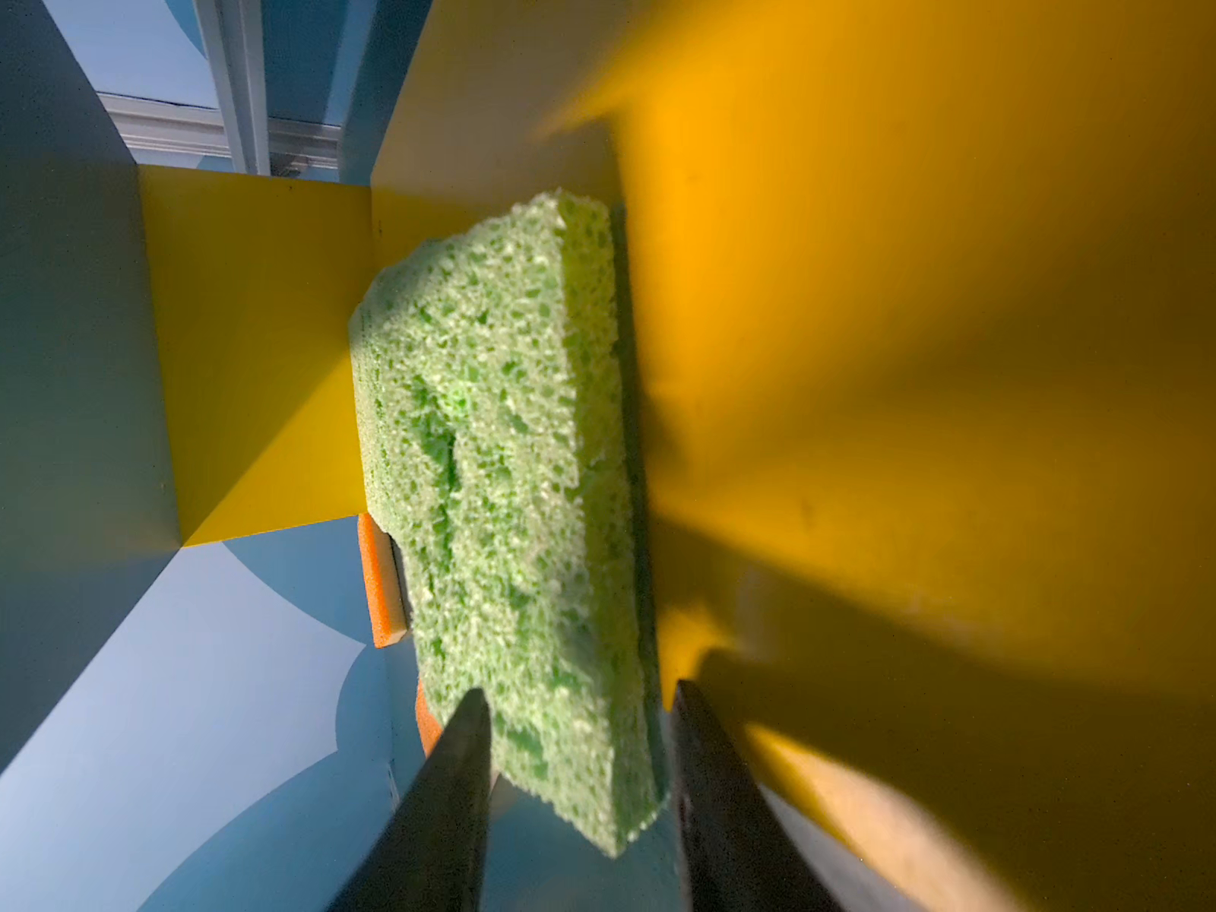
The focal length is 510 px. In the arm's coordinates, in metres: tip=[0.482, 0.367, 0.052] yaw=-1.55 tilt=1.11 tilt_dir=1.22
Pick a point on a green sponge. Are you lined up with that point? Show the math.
Green sponge: at (507, 473)
Going straight down, the gripper lands at: (578, 709)
Error right in the picture ≈ -0.023 m
Error up in the picture ≈ 0.038 m
Picture right, in the arm's axes = (cos(yaw), sin(yaw)) = (cos(-1.55), sin(-1.55)) = (0.021, -1.000)
Picture up, in the arm's axes = (-sin(yaw), cos(yaw)) = (1.000, 0.021)
Move = error right × picture right + error up × picture up = -0.023 × (0.021, -1.000) + 0.038 × (1.000, 0.021) = (0.038, 0.024) m
Goal = tip + move = (0.482, 0.367) + (0.038, 0.024) = (0.520, 0.391) m
Distance to move = √(0.038² + 0.024²) = 0.045 m
Lined up (within 0.02 m)? 0.045 ≥ 0.02, so no
